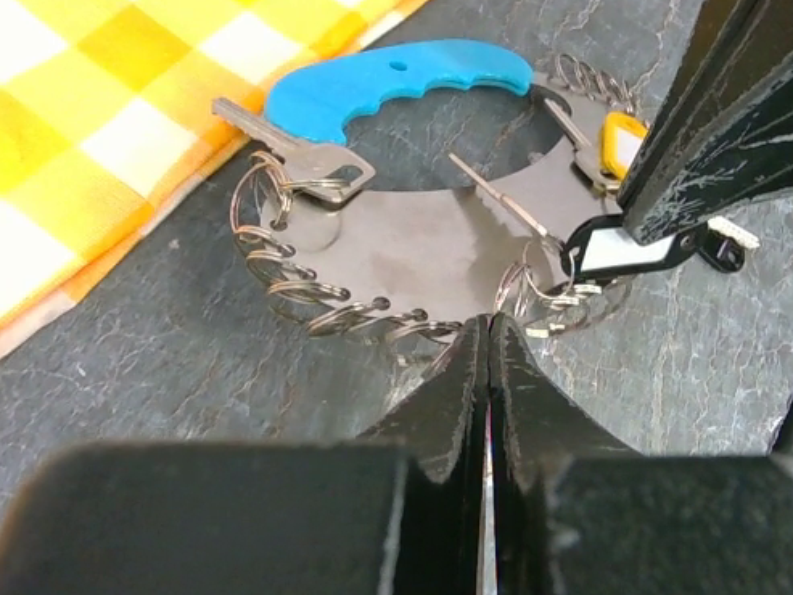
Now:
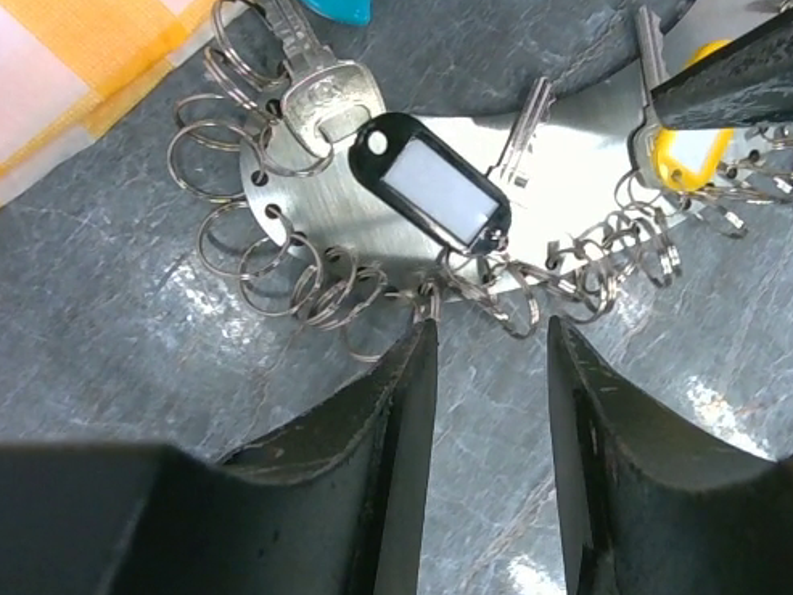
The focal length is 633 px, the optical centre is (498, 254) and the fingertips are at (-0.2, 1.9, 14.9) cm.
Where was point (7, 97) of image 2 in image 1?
[8, 267]
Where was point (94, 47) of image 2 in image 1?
[80, 226]
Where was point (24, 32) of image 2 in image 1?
[26, 219]
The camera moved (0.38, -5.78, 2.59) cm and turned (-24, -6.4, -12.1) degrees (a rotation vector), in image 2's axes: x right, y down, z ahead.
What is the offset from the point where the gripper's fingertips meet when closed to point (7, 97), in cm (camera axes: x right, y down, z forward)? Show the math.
Match in image 1: (8, 267)
Lens distortion: small
Corrected for the turn = (8, 267) rotated by (24, 6.4, 12.1) degrees = (101, -105)
Parallax in y = -105 − 97 = -202 px
Pixels from centre = -105 − 254 = -359 px
Depth = (focal length × move down − pixels from centre × move ahead) / parallax = (633 × (-5.78) − (-359) × 2.59) / (-202) = (-3658.74 − (-929.81)) / (-202) = -2728.93 / (-202) = 13.5 cm
Right of the camera = (x − centre x) × depth / focal length = (7 − 498) × 13.5 / 633 = -10.5 cm
Down from the camera = (y − centre y) × depth / focal length = (97 − 254) × 13.5 / 633 = -3.3 cm
From the fingertips = (right, down, depth) − fingertips = (-10.5, -3.3, 13.5) − (-0.2, 1.9, 14.9) = (-10.3, -5.2, -1.4) cm
Between the fingers? no
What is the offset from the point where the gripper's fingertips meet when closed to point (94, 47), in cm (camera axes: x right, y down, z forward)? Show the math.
Match in image 1: (80, 226)
Lens distortion: small
Corrected for the turn = (80, 226) rotated by (24, 6.4, 12.1) degrees = (170, -140)
Parallax in y = -140 − 47 = -187 px
Pixels from centre = -140 − 254 = -394 px
Depth = (focal length × move down − pixels from centre × move ahead) / parallax = (633 × (-5.78) − (-394) × 2.59) / (-187) = (-3658.74 − (-1020.46)) / (-187) = -2638.28 / (-187) = 14.1 cm
Right of the camera = (x − centre x) × depth / focal length = (94 − 498) × 14.1 / 633 = -9.0 cm
Down from the camera = (y − centre y) × depth / focal length = (47 − 254) × 14.1 / 633 = -4.6 cm
From the fingertips = (right, down, depth) − fingertips = (-9.0, -4.6, 14.1) − (-0.2, 1.9, 14.9) = (-8.8, -6.5, -0.8) cm
Between the fingers? no
